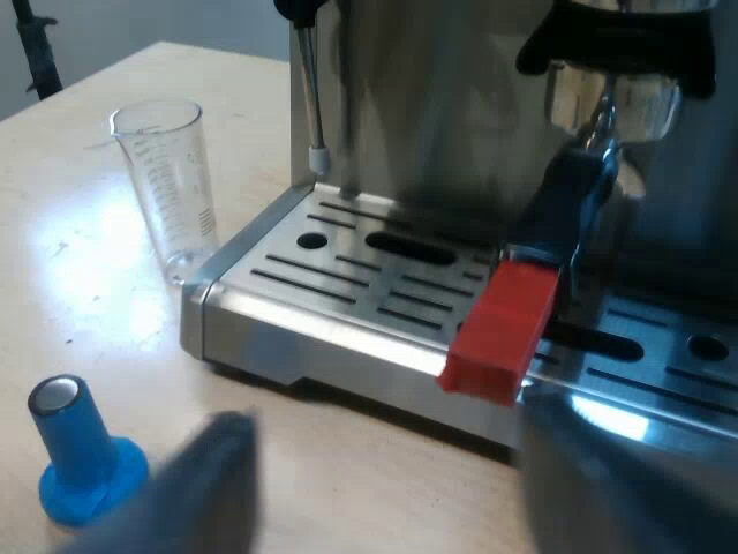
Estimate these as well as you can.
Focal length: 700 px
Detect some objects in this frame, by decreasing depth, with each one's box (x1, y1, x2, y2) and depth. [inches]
silver espresso machine: [181, 0, 738, 552]; 16.4 in
clear measuring cup: [110, 99, 218, 285]; 16.2 in
blue coffee tamper: [28, 375, 149, 526]; 12.9 in

